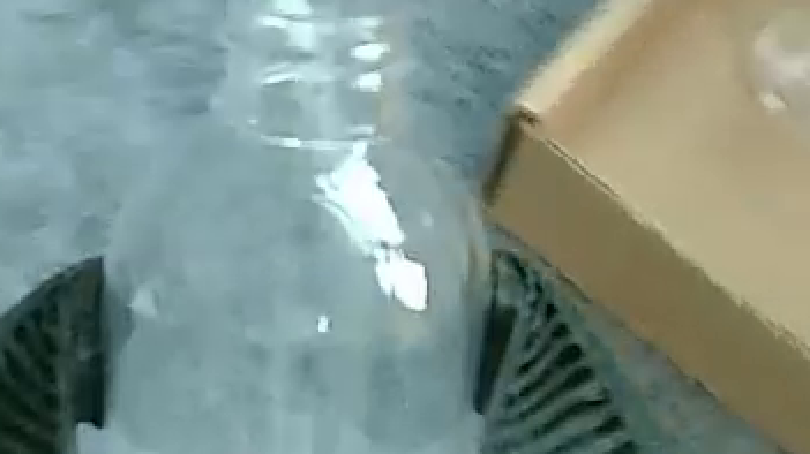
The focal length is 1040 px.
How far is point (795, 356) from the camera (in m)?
0.171
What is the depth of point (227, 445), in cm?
12.7
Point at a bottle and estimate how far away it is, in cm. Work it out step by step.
Pixel: (294, 300)
Edge pixels: (108, 302), (484, 313)
Size in the image = √((484 − 108)² + (313 − 302)²) = 376 px
Real size ≈ 4.4 cm
Distance = focal length × real size ÷ size in the image = 1040 × 4.4 ÷ 376 = 12.2 cm
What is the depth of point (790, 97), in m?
0.239
